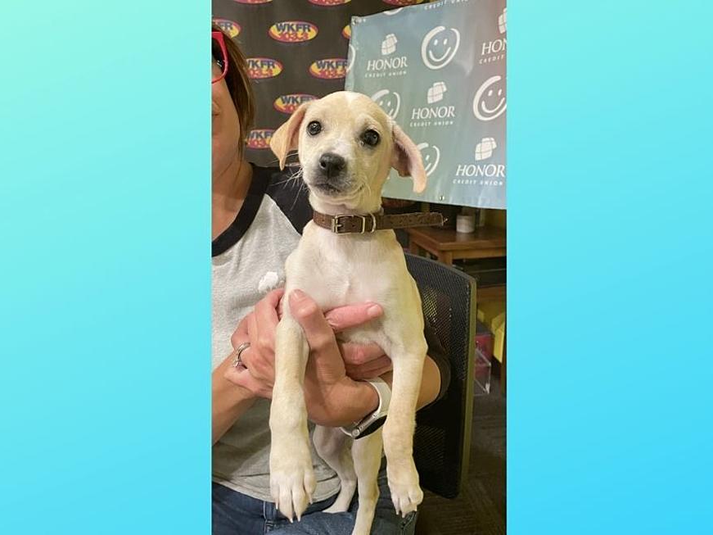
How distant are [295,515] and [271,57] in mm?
571

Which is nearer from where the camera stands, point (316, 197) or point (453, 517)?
point (316, 197)

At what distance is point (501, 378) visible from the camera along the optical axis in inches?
37.5

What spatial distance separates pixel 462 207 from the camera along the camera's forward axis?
2.95 feet

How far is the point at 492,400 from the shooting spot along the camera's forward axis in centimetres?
96

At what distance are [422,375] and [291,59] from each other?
44 centimetres

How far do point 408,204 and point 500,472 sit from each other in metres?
0.43

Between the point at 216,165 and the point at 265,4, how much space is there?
0.22 m

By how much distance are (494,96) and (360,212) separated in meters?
0.28

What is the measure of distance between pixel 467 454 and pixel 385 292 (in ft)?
1.02

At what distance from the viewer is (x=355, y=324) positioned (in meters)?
0.82

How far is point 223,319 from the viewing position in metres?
0.86

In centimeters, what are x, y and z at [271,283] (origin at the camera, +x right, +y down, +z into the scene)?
(-11, 2, 86)

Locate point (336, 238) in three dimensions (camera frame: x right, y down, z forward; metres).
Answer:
(-0.03, -0.04, 0.82)

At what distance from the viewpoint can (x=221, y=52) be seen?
0.82m

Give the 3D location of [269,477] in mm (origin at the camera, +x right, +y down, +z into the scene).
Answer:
(-110, 267, 831)

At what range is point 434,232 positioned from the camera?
87 cm

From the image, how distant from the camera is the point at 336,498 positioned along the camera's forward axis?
882 millimetres

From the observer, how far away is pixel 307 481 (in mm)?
766
